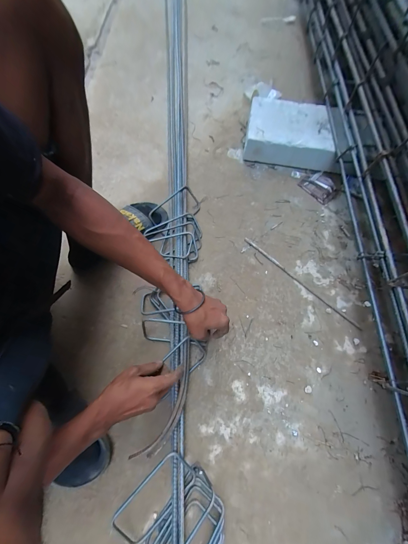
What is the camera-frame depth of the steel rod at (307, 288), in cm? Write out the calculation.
Edges: (244, 239), (360, 330)
Real size parallel to the image plane: about 37.1 cm
Apparent size = sqrt((360 - 244)^2 + (330 - 239)^2) = 147 px
Focal length: about 230 px
Depth = focal length * real size / apparent size = 230 * 37.1 / 147 = 58.0 cm
